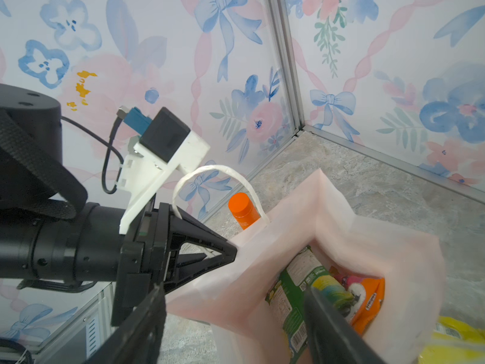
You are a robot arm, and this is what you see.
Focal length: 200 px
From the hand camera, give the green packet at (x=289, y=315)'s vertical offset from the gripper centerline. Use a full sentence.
To bring the jaws onto the green packet at (x=289, y=315) vertically in the wrist view, the gripper should travel 8.0 inches down.
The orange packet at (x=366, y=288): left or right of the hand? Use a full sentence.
To grasp the orange packet at (x=366, y=288), the jaws have to slide right.
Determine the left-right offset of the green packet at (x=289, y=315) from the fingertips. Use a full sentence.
The left-right offset of the green packet at (x=289, y=315) with respect to the end effector is 3.2 inches to the right.
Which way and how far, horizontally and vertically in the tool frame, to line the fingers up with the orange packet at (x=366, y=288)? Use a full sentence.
Aligning the claw with the orange packet at (x=366, y=288) in the tool frame takes 6.8 inches to the right and 5.8 inches down.
